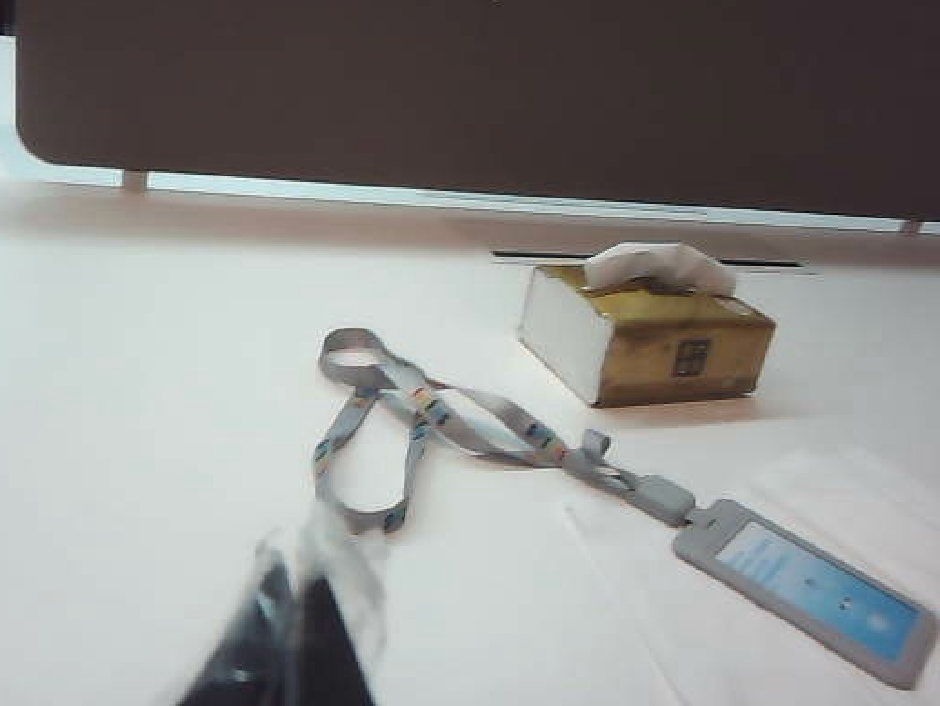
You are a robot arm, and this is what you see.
1. Can you estimate how wide the box actually is, in cm? Roughly is fine. Digits only.
8
2. What's the physical length of the box, in cm? Roughly is fine. Digits only.
17
3. Of the card and the lanyard, which one is farther from the camera?
lanyard
4. How far is it from the card at x=806, y=592 over to the box at x=651, y=346, in cm? Roughly is fine. Digits only.
17
